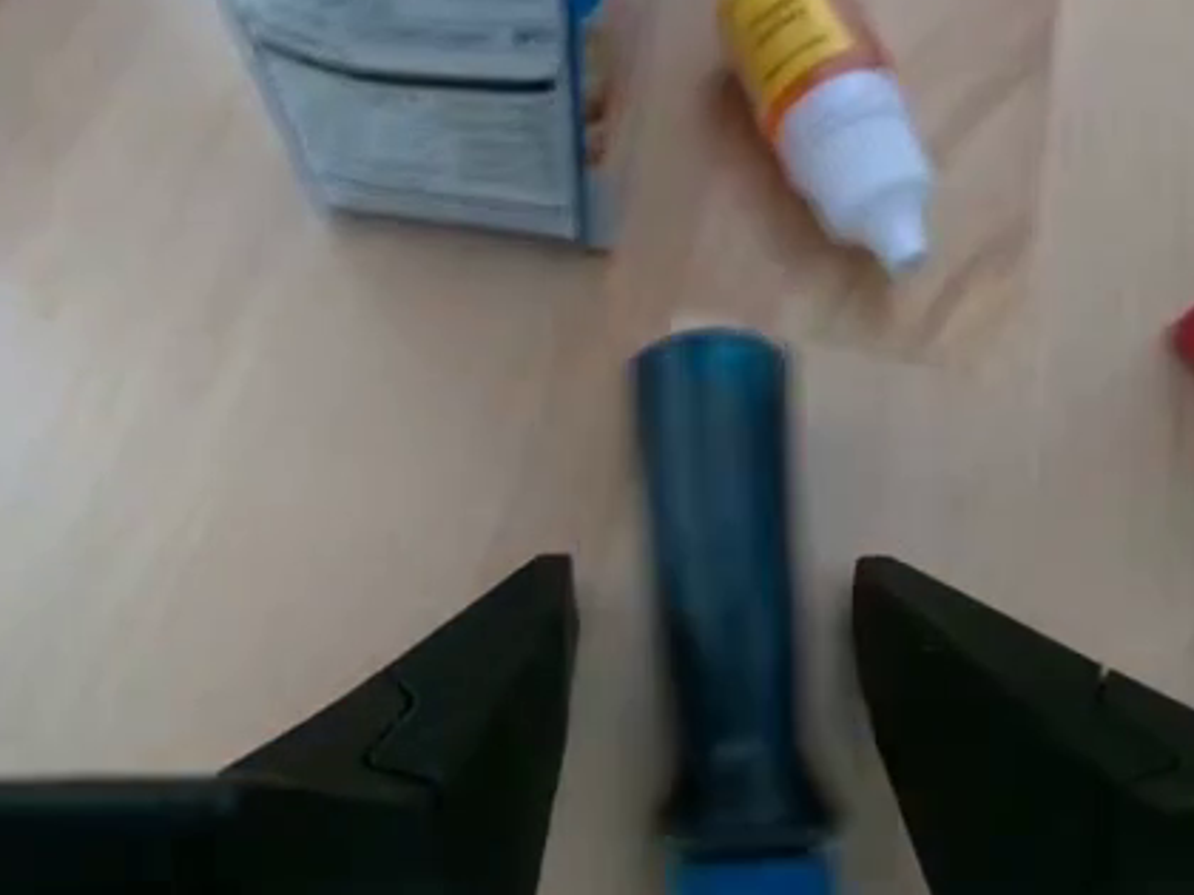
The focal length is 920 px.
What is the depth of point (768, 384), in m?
0.103
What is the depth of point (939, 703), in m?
0.082
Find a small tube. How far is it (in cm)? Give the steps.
Pixel: (811, 63)
Edge pixels: (771, 143), (898, 85)
Apparent size = √((898 - 771)² + (143 - 85)²) = 140 px
Real size ≈ 1.7 cm
Depth = focal length × real size / apparent size = 920 × 1.7 / 140 = 11.2 cm
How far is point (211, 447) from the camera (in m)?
0.111
